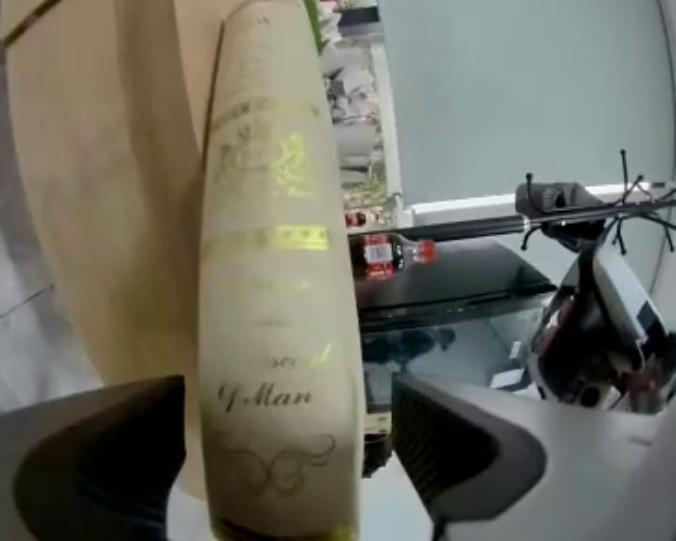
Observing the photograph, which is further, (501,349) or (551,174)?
(551,174)

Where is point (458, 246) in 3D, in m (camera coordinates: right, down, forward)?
(0.447, -0.083, 0.998)

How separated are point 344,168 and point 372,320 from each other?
0.554 meters

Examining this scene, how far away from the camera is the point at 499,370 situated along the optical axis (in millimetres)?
791

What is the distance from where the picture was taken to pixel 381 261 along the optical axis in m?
0.349

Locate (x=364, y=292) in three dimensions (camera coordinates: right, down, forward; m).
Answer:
(0.079, 0.065, 0.818)

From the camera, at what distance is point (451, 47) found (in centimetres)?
88.8

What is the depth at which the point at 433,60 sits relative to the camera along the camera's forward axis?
913 mm

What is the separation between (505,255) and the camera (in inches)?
34.67

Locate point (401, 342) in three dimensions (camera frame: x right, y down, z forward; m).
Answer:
(0.169, 0.191, 0.730)

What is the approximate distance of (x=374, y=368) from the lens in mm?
776

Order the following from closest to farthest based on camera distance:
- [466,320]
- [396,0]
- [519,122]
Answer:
[466,320] < [396,0] < [519,122]

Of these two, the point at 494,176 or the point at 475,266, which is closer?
the point at 475,266

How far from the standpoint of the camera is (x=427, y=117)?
1.013 metres

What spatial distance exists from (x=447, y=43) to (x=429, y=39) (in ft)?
0.256

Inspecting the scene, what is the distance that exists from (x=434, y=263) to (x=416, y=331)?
0.968 ft

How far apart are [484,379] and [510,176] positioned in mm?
856

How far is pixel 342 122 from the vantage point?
853mm

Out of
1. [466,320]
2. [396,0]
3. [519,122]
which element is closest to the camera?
[466,320]

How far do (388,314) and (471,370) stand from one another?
33.7cm

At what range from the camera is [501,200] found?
45.10 inches

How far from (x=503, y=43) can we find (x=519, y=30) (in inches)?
4.55
